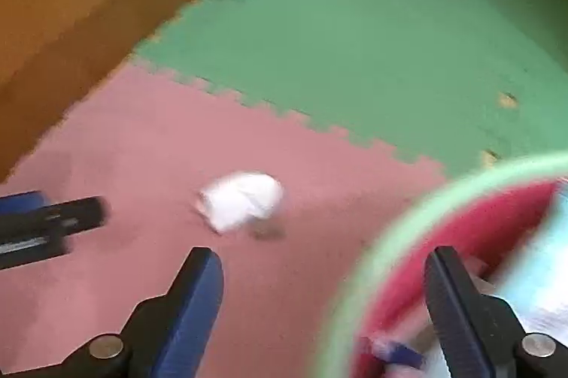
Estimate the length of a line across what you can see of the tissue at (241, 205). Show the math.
Real span ≈ 5.2 cm
Opposite edges: (232, 174), (247, 223)
Apparent span = √((247 - 232)² + (223 - 174)²) = 51 px
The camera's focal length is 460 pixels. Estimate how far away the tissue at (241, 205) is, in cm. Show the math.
Distance from the camera = focal length · real span / apparent span = 460 · 5.2 / 51 = 46.9 cm
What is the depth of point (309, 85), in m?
0.606
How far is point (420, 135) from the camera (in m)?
0.542
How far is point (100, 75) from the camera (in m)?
0.637
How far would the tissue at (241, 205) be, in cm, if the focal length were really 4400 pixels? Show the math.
Distance from the camera = focal length · real span / apparent span = 4400 · 5.2 / 51 = 448.6 cm
